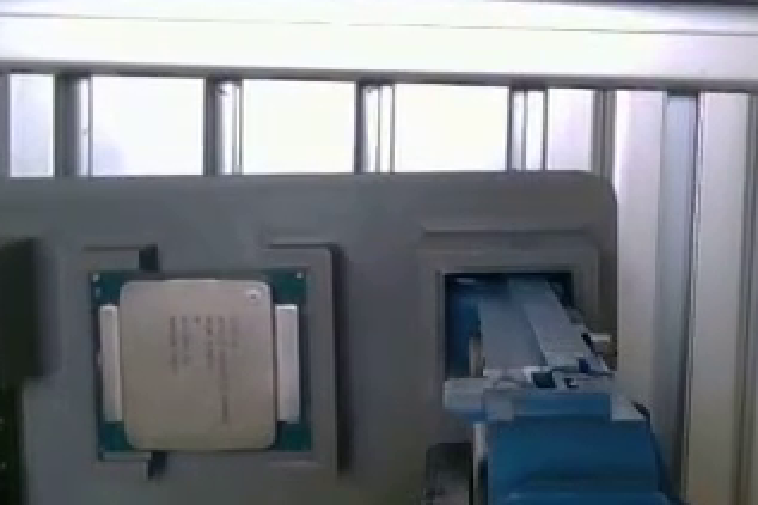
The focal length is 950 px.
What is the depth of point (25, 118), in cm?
24.4
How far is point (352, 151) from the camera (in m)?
0.244
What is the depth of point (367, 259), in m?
0.239
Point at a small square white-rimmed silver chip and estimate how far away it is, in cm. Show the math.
Location: (194, 338)
Endpoints: (197, 278), (197, 448)
Size in the image = 448 − 278 = 170 px
Real size ≈ 4.2 cm
Depth = focal length × real size / size in the image = 950 × 4.2 / 170 = 23.5 cm
